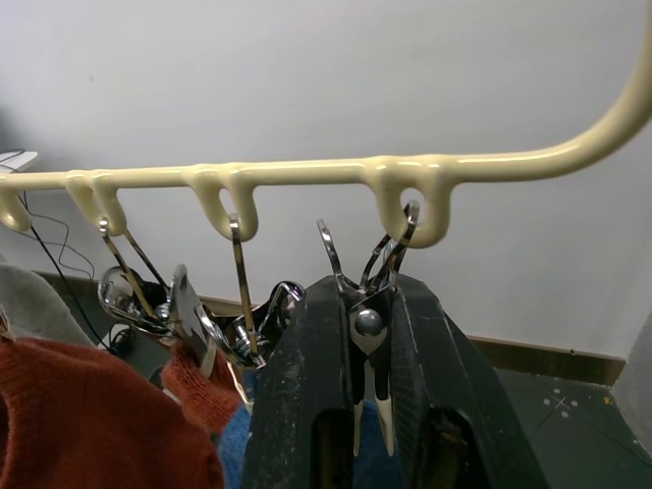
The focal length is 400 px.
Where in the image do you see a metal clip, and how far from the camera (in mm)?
[368, 324], 86 mm

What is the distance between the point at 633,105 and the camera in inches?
2.87

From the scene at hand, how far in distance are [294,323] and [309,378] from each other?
1.5cm

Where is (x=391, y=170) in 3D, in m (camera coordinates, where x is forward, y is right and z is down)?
(0.085, 0.014, -0.016)

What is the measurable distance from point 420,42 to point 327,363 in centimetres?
73.5

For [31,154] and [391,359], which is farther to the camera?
[31,154]

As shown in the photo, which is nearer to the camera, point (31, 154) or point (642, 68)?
point (642, 68)

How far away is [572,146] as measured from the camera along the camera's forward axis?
3.41 inches

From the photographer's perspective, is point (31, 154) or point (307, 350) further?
point (31, 154)

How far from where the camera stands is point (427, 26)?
665mm

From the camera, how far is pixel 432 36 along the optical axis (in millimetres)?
670

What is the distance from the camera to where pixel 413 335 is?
0.072 meters

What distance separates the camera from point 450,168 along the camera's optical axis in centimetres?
8.2

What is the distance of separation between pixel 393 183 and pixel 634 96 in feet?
0.158

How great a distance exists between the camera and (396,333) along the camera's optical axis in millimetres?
80

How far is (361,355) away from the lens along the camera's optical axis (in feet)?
0.285

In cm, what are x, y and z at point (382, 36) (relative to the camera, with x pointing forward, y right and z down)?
(69.1, 10.3, -36.3)
